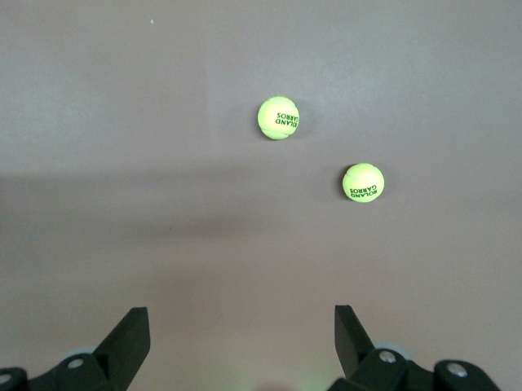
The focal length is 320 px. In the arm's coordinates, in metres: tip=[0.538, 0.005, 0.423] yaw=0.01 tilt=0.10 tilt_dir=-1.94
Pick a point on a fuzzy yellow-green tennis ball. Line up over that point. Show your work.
Fuzzy yellow-green tennis ball: at (278, 116)
Spot straight below the gripper: (262, 181)
Gap right in the image ≈ 0.027 m
Gap up in the image ≈ 0.114 m
Image right, in the arm's axes = (cos(yaw), sin(yaw)) = (cos(0.01), sin(0.01)) = (1.000, 0.010)
Image up, in the arm's axes = (-sin(yaw), cos(yaw)) = (-0.010, 1.000)
Move = gap right · image right + gap up · image up = 0.027 · (1.000, 0.010) + 0.114 · (-0.010, 1.000) = (0.026, 0.114) m
Goal = tip + move = (0.538, 0.005) + (0.026, 0.114) = (0.564, 0.119) m
Distance to move = √(0.026² + 0.114²) = 0.117 m
Lined up to begin with (within 0.02 m)? 0.117 ≥ 0.02, so no
